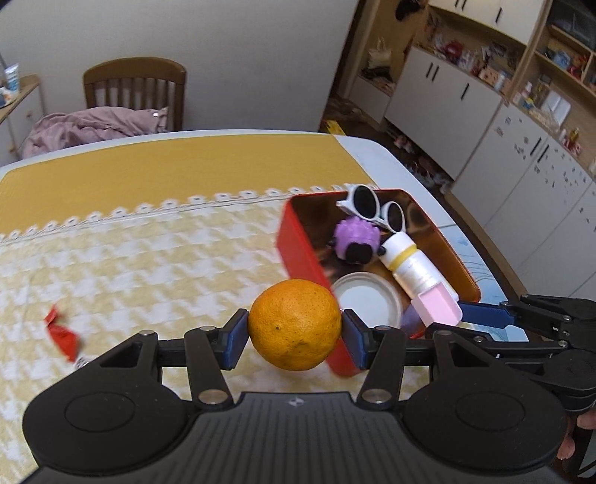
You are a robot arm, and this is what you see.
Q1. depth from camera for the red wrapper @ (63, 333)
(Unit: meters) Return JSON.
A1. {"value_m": 0.179}

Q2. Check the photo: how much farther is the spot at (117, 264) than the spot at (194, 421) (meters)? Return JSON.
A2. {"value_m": 0.208}

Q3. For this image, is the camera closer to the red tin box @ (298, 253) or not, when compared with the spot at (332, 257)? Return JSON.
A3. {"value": true}

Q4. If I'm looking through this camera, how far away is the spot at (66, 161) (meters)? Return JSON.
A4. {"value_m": 0.337}

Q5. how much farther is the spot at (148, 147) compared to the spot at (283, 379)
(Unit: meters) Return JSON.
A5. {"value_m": 0.165}

